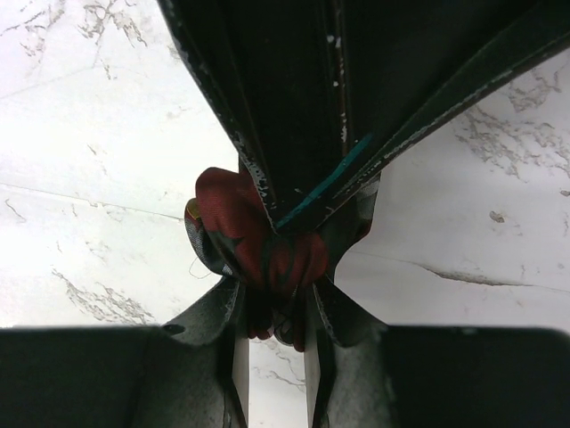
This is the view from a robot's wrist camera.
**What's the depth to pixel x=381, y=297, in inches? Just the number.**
6.7

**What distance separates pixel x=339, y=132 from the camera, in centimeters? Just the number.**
7.9

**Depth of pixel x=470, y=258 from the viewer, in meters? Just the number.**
0.159

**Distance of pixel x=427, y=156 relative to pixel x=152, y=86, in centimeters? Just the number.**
12.5

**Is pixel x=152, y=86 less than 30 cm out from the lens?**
Yes

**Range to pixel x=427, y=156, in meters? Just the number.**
0.149

